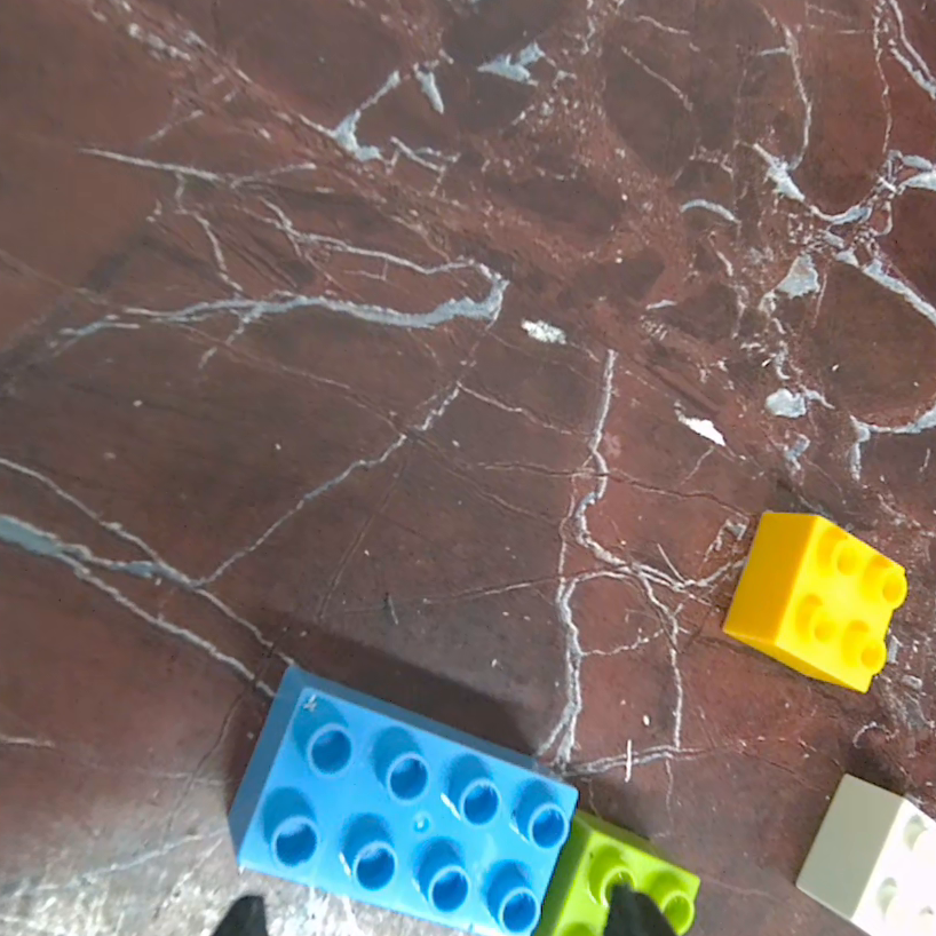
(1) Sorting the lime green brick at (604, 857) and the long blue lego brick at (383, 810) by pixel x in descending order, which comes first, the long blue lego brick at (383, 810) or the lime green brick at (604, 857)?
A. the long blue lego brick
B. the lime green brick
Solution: B.
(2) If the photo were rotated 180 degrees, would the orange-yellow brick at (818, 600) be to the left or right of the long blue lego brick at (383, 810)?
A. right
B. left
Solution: B.
